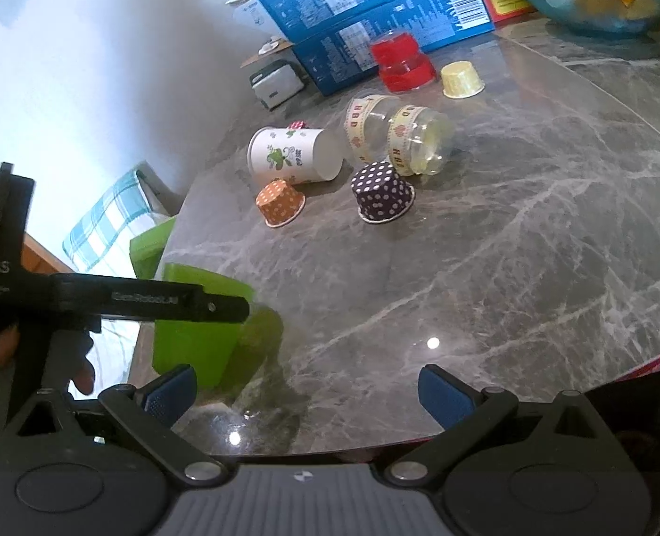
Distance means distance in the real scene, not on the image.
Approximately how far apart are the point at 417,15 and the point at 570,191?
37.2 cm

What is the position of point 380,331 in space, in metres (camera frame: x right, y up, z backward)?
(0.030, -0.038, -0.209)

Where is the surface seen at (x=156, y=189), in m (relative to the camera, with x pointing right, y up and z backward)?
(-0.474, 0.221, -0.868)

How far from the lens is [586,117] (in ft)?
0.713

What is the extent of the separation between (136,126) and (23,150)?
440 mm

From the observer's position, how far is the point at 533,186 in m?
0.211

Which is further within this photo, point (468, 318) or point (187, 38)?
point (187, 38)

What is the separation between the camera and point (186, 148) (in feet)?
2.641

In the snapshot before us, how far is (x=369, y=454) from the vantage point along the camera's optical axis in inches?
6.44

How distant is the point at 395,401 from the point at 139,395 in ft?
0.429

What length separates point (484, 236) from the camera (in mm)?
210

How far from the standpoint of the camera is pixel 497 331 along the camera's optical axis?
170 mm

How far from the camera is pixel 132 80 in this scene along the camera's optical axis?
65.5cm

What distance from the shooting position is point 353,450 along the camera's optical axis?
0.554ft

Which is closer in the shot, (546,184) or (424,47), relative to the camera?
(546,184)

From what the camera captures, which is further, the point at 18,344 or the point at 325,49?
the point at 325,49

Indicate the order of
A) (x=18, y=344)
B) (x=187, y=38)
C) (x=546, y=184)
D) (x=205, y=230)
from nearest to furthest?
(x=18, y=344)
(x=546, y=184)
(x=205, y=230)
(x=187, y=38)

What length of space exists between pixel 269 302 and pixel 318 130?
16.4 centimetres

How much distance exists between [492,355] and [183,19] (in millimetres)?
809

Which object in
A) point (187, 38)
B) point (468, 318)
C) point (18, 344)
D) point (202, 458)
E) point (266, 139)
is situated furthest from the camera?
point (187, 38)

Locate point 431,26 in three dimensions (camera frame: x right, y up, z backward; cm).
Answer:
(15.2, 35.2, -40.8)

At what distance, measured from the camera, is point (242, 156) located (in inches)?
20.79

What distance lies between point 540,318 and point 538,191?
9.6cm
